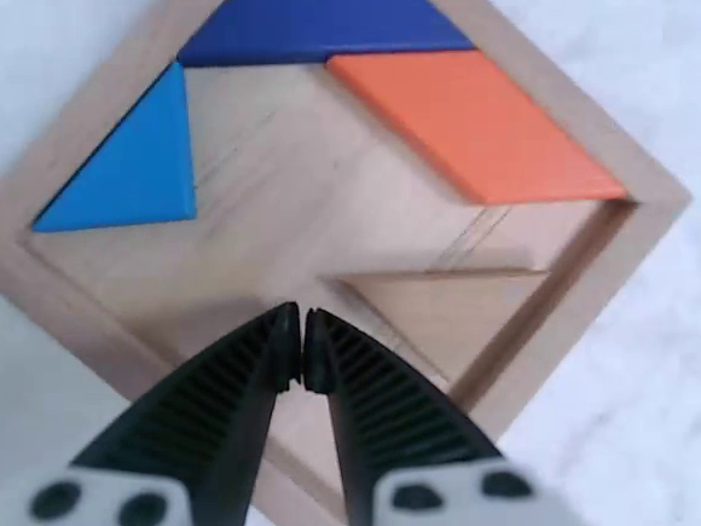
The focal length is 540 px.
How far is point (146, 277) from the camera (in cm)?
12.2
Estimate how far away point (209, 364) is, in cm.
10.1
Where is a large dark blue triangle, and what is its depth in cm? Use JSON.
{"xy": [310, 5], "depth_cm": 11.8}
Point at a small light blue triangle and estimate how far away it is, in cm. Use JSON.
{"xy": [135, 180], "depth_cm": 11.6}
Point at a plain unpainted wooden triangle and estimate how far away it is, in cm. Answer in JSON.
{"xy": [450, 313], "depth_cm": 12.8}
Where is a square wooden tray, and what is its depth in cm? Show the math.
Location: (296, 165)
Edges: (124, 41), (532, 395)
Span in the image = √((532 − 124)² + (395 − 41)²) = 540 px
True span ≈ 11.9 cm
Depth = focal length × true span ÷ span in the image = 540 × 11.9 ÷ 540 = 11.9 cm
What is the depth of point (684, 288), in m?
0.134
